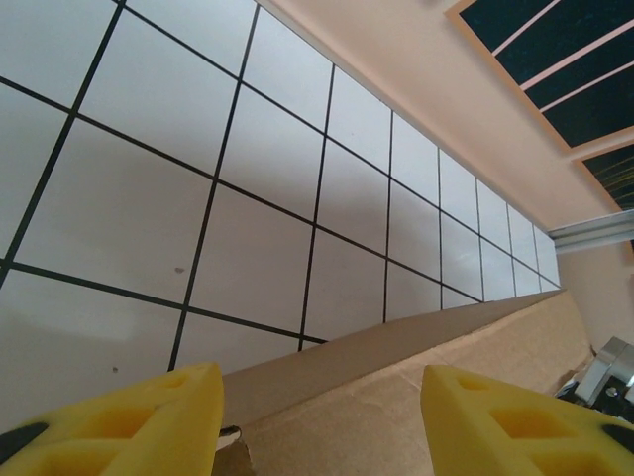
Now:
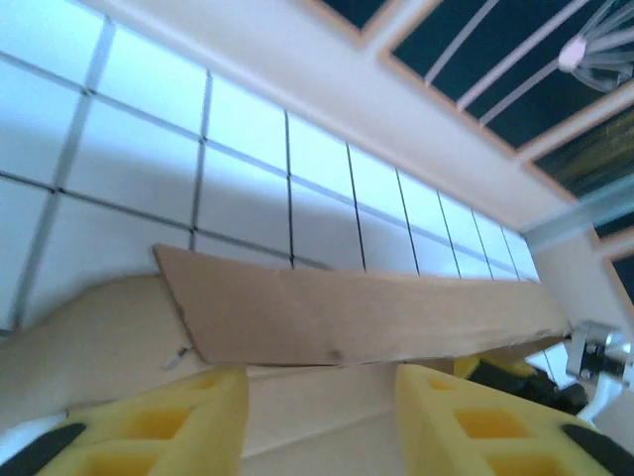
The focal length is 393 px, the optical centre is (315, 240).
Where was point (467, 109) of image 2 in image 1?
[531, 89]
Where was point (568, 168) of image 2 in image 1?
[618, 174]
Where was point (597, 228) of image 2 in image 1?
[633, 242]
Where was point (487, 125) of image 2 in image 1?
[548, 111]
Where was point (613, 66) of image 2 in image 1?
out of view
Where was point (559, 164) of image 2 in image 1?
[610, 168]
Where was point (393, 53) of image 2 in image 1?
[461, 14]
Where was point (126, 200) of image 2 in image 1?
[150, 134]
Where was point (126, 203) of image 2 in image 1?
[150, 137]
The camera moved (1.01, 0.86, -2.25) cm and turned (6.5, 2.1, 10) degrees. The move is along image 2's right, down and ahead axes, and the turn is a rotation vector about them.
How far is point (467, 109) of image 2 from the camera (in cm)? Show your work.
Same point in image 1: (531, 89)
Lens distortion: small
Without the rotation = (531, 89) rotated by (-6.5, -2.1, -10) degrees = (481, 109)
Shift in x = 481 − 467 = 14 px
Pixels from centre = 481 − 315 = 166 px
Depth = (focal length × move right − pixels from centre × move ahead) ÷ shift = (393 × 1.01 − 166 × (-2.25)) ÷ 14 = (396.93 − (-373.5)) ÷ 14 = 770.43 ÷ 14 = 55.0 cm
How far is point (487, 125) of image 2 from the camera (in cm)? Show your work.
Same point in image 1: (548, 111)
Lens distortion: small
Without the rotation = (548, 111) rotated by (-6.5, -2.1, -10) degrees = (501, 126)
Shift in x = 501 − 487 = 14 px
Pixels from centre = 501 − 315 = 186 px
Depth = (focal length × move right − pixels from centre × move ahead) ÷ shift = (393 × 1.01 − 186 × (-2.25)) ÷ 14 = (396.93 − (-418.5)) ÷ 14 = 815.43 ÷ 14 = 58.2 cm
